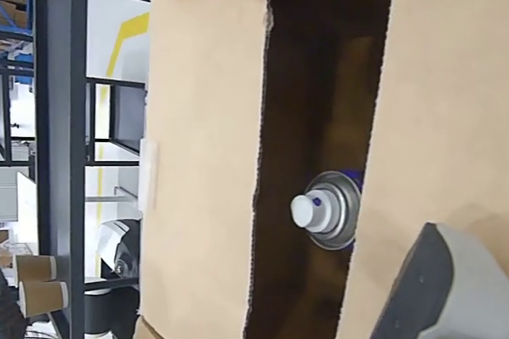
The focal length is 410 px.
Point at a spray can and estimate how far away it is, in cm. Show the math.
Location: (325, 209)
Edges: (321, 247), (328, 171)
Apparent size = sqrt((328 - 321)^2 + (247 - 171)^2) = 76 px
Physical size: about 4.0 cm
Depth = focal length * physical size / apparent size = 410 * 4.0 / 76 = 21.6 cm
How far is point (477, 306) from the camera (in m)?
0.079
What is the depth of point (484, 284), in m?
0.082
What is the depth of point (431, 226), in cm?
9.9
